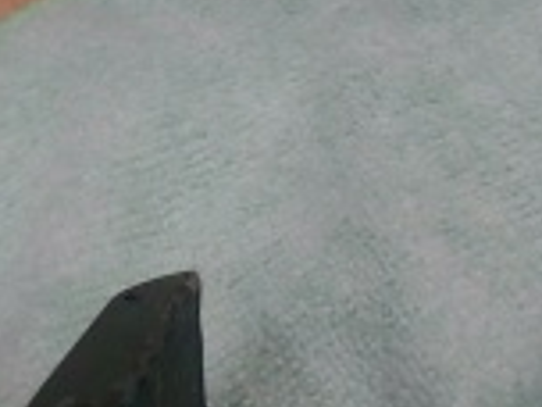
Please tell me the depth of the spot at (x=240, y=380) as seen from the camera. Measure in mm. About 111 millimetres
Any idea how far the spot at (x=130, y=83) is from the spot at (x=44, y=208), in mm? About 30 millimetres
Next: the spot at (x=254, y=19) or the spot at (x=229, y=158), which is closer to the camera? The spot at (x=229, y=158)
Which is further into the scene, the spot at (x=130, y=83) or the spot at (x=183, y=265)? The spot at (x=130, y=83)
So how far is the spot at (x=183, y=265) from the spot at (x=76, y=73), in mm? About 50 millimetres
